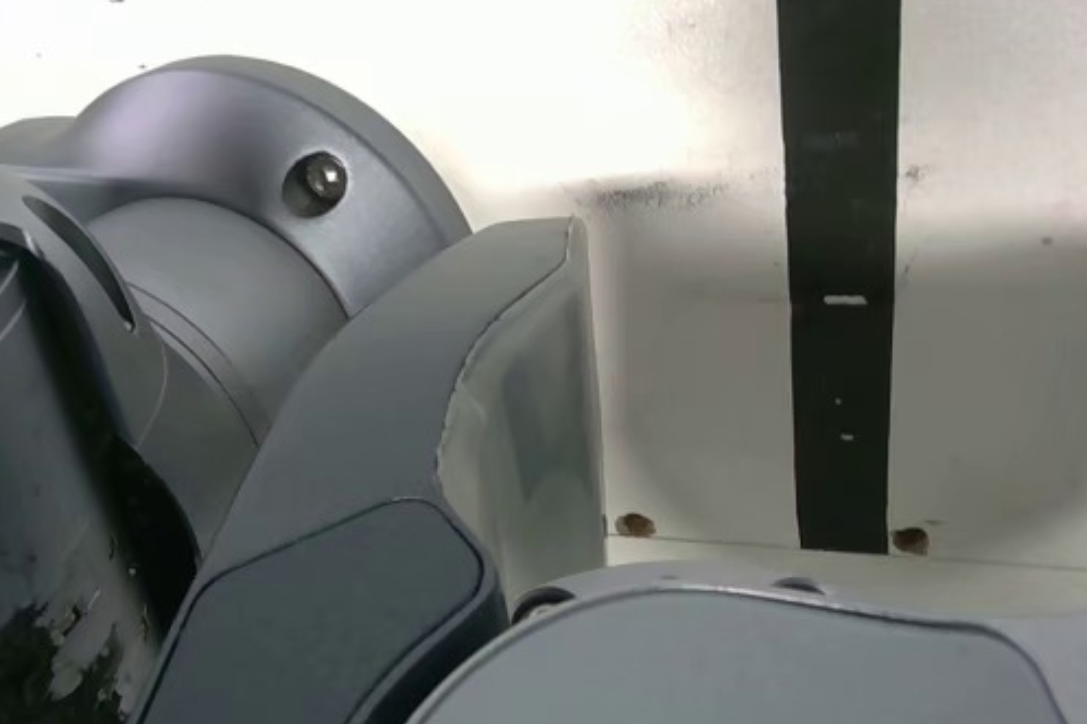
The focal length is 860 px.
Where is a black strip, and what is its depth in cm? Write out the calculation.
Pixel: (838, 193)
Edges: (786, 191), (895, 194)
Span in pixels = sqrt((895 - 786)^2 + (194 - 191)^2) = 109 px
True span: about 2.0 cm
Depth = focal length * true span / span in pixels = 860 * 2.0 / 109 = 15.8 cm
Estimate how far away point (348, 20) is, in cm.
16.5
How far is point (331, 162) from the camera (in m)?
0.168
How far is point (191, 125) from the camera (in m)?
0.165
